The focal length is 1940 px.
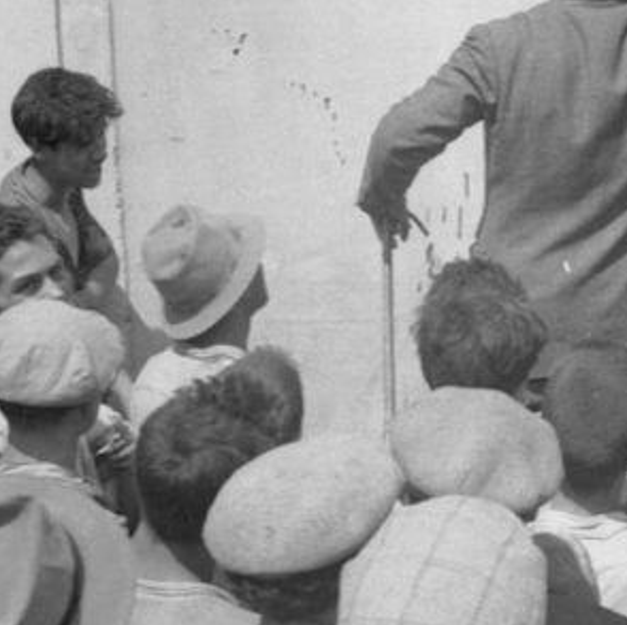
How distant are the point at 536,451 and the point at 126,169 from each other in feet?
9.76

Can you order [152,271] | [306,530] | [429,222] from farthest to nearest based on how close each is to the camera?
[429,222] → [152,271] → [306,530]

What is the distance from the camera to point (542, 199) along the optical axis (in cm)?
532

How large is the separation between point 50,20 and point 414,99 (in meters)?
1.39

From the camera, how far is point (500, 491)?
3.41 metres

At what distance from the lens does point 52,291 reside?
4723 millimetres

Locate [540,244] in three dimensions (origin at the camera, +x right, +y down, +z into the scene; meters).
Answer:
(0.63, -0.19, 5.33)

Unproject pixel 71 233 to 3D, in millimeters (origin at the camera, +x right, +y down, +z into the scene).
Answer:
(-695, -228, 5635)

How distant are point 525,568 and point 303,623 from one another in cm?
55

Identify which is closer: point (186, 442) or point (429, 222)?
point (186, 442)

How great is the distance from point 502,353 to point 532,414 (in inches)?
26.1

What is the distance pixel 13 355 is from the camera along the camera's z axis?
12.9 feet

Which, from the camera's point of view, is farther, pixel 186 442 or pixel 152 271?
pixel 152 271

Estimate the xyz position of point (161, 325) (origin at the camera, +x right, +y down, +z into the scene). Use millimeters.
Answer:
(-491, 41, 6318)

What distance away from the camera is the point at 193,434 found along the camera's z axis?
3545 mm

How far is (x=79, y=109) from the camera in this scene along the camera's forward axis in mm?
5563

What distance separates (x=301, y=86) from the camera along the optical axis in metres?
6.07

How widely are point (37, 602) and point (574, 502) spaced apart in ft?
4.04

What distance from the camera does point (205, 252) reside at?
16.5 feet

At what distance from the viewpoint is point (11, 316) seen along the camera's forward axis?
4032mm

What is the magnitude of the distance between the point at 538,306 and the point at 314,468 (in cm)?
228

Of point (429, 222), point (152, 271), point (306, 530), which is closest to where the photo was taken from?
point (306, 530)
